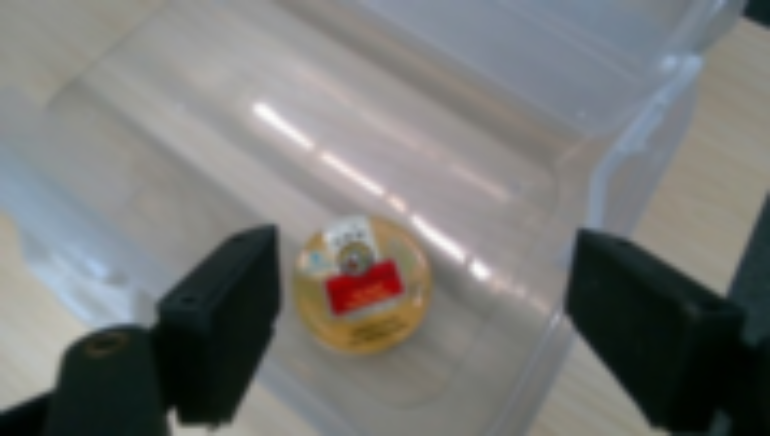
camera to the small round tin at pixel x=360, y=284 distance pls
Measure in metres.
~0.197 metres
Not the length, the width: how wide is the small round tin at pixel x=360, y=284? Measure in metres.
~0.069 metres
